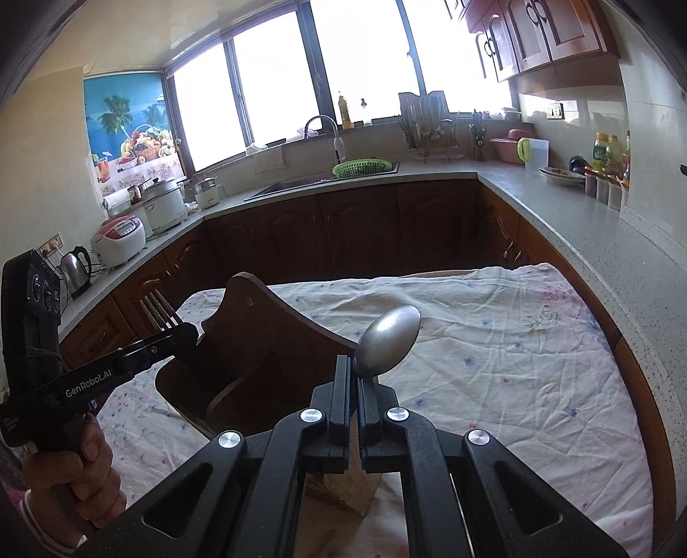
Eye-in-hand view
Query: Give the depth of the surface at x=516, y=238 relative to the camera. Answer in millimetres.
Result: roughly 615mm
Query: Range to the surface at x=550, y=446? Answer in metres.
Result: roughly 0.159m
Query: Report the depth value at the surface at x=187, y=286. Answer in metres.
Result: roughly 1.196m
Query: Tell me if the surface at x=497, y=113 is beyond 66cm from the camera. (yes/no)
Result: yes
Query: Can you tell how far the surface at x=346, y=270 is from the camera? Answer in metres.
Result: roughly 1.314m
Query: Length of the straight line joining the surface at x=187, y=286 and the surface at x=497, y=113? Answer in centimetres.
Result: roughly 201.3cm
